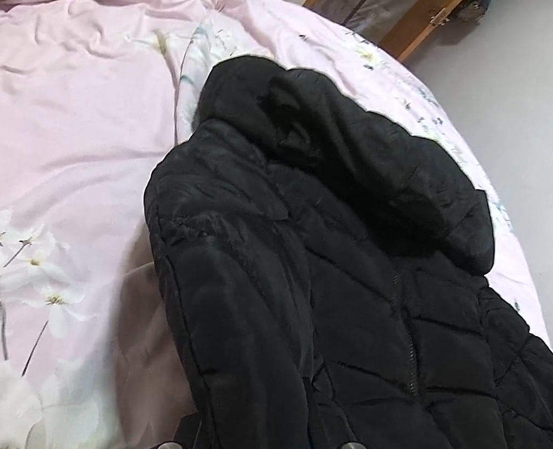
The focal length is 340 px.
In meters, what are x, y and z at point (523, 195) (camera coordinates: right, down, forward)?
(1.193, -0.216, 1.311)

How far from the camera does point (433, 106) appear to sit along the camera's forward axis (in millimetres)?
1031

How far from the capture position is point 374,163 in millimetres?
326

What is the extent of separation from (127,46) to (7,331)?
1.468ft

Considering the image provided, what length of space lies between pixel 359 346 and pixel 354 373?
0.078 feet

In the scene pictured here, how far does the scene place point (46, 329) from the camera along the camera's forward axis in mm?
162

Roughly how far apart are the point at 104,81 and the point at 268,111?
21.8 cm

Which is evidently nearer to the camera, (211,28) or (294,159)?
(294,159)

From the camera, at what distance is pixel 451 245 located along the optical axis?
1.137 feet

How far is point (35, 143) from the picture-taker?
0.255m

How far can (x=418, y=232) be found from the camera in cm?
35.1

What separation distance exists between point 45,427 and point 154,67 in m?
0.446

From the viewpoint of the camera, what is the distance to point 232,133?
0.322m

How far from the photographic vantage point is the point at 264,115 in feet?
1.131

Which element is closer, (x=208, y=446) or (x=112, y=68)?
(x=208, y=446)

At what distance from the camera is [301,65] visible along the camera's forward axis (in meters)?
0.643

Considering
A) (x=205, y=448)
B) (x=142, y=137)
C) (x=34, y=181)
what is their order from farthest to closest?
(x=142, y=137)
(x=34, y=181)
(x=205, y=448)

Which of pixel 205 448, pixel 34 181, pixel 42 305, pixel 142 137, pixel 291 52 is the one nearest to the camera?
pixel 205 448

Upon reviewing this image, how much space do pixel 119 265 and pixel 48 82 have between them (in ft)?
0.956

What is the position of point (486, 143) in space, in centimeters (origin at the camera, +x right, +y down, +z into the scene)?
(118.9, -53.2, 161.6)

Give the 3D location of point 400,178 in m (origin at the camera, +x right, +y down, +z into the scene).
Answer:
(0.127, -0.052, 0.331)

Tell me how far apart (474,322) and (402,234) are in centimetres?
12.5

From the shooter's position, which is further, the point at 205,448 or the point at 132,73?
the point at 132,73
